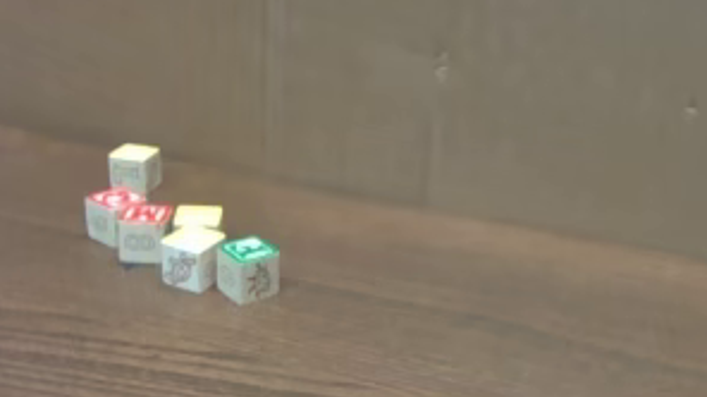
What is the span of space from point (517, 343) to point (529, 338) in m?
0.01

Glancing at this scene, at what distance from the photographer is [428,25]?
60.1 centimetres

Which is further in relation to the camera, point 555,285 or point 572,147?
point 572,147

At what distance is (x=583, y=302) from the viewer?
515mm

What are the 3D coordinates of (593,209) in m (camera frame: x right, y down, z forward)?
(0.192, 0.008, 0.601)

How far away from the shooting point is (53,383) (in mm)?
414

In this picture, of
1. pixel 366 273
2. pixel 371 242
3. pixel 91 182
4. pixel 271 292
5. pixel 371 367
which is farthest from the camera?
pixel 91 182

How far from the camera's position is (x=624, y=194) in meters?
0.59

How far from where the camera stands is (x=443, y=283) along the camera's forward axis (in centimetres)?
53.2

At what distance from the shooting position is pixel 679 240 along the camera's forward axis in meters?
0.58

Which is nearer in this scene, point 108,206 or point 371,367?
point 371,367

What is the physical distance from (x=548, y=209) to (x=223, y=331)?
0.935 ft

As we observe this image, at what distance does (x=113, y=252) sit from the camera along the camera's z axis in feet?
1.81

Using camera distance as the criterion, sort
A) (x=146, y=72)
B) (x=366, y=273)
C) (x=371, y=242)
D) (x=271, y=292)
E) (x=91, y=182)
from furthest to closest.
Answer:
(x=146, y=72), (x=91, y=182), (x=371, y=242), (x=366, y=273), (x=271, y=292)

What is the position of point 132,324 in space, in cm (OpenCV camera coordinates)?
(-12.8, 7.4, 46.9)

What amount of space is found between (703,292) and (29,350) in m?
0.44

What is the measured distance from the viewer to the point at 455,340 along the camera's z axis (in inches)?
18.30

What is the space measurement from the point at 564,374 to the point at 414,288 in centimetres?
12.6

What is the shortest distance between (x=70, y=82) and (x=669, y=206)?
0.54m

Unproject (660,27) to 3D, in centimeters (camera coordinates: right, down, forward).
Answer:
(22.0, -12.2, 53.9)

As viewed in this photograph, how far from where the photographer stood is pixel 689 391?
1.394 feet

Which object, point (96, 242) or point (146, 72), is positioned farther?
point (146, 72)

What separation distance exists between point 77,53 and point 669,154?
1.700 feet
